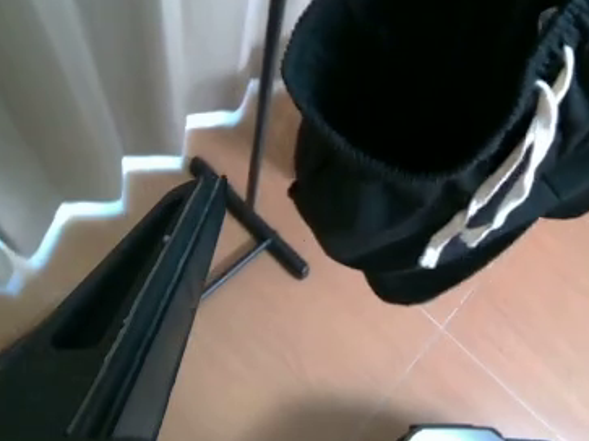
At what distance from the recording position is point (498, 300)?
4.390 feet

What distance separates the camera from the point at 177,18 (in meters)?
1.084

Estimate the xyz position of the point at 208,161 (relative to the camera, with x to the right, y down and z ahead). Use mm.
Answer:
(-215, -155, 1424)

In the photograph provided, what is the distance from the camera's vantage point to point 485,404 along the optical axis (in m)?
1.213

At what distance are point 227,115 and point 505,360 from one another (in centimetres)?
97.6

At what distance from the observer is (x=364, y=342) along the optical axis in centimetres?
125.1

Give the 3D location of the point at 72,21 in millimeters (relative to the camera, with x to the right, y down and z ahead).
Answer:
(-358, -327, 923)

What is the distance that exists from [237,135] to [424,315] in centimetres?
69.4

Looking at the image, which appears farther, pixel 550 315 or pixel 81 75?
pixel 550 315

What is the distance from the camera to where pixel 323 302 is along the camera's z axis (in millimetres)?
1287

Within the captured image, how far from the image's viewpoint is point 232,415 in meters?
1.159

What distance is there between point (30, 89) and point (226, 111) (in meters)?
0.590

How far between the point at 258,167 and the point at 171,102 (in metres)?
0.258

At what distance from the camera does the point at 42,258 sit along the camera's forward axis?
1.274 metres

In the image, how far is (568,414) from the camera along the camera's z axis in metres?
1.219

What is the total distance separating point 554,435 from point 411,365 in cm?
38.7

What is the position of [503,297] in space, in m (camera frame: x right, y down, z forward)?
(0.559, 0.206, 1.343)

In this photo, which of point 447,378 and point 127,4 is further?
point 447,378

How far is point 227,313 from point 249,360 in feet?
0.390

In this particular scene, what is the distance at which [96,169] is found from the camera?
1204 millimetres
